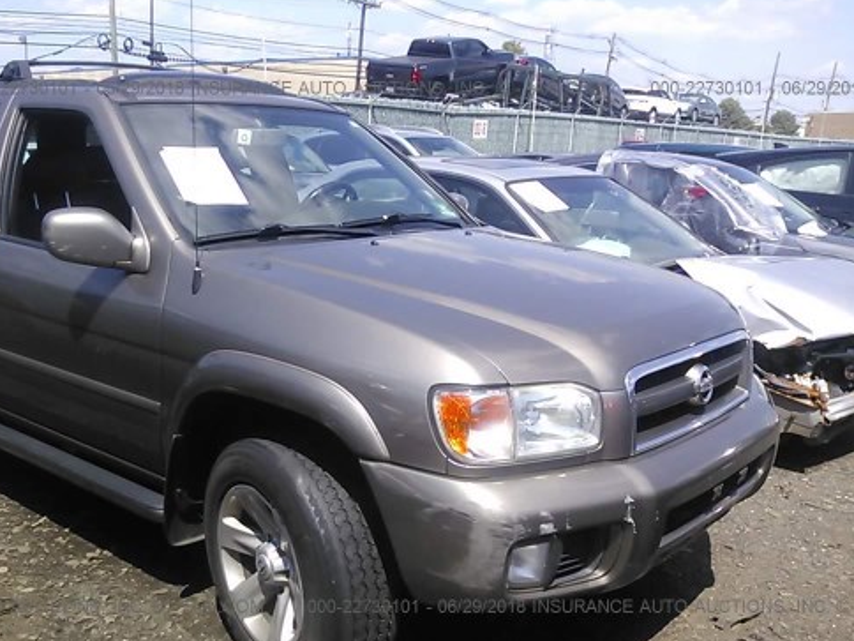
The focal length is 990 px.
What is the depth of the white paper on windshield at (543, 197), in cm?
618.4
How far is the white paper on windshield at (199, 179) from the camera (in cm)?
361.9
